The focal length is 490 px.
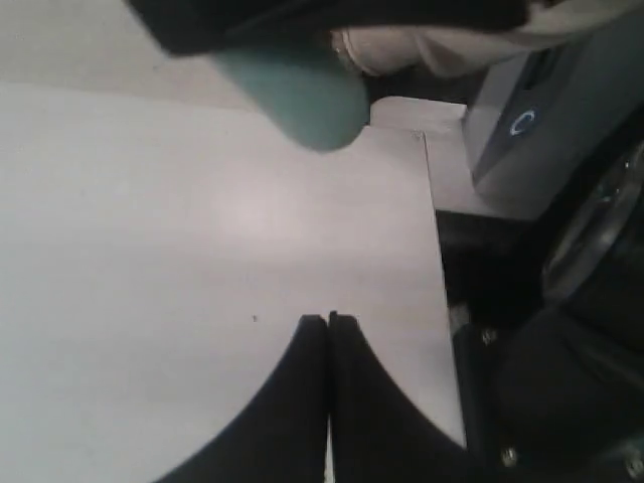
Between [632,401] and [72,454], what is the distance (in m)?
0.27

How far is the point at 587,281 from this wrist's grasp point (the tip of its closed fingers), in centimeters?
13.6

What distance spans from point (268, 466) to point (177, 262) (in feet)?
0.96

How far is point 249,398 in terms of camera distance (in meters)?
0.28

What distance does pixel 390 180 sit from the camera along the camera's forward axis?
41.5 cm

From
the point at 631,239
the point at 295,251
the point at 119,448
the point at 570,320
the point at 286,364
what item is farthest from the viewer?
the point at 295,251

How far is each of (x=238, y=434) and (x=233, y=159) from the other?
0.36 metres

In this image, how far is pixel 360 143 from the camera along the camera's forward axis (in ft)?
1.46

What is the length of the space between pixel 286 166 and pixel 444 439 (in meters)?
0.36

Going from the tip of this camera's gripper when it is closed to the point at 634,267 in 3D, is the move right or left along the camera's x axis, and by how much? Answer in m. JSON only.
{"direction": "right", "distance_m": 0.116}

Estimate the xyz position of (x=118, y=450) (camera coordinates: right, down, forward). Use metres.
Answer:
(-0.104, 0.119, 0.258)

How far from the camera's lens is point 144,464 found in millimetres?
255

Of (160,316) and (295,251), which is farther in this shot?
(295,251)

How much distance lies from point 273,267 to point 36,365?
15.0cm

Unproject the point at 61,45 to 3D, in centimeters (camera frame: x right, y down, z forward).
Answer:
(-26.9, -18.0, 52.1)

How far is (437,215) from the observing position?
0.41m

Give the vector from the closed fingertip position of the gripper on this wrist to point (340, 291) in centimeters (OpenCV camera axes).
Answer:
(1.2, 1.7, 21.7)

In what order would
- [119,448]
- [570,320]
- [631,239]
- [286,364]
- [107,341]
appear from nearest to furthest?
[286,364], [631,239], [570,320], [119,448], [107,341]

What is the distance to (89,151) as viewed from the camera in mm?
406

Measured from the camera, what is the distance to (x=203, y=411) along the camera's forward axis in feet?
0.91

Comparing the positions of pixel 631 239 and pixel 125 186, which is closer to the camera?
pixel 631 239

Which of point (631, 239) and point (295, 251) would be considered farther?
point (295, 251)

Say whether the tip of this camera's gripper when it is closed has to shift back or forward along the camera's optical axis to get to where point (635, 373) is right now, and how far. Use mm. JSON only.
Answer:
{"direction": "forward", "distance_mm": 83}

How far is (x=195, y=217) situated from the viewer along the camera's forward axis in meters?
0.37

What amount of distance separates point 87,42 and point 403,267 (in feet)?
1.36

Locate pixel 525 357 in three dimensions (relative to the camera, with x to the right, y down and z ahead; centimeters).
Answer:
(10.7, 7.2, 25.9)

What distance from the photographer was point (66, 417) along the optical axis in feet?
0.87
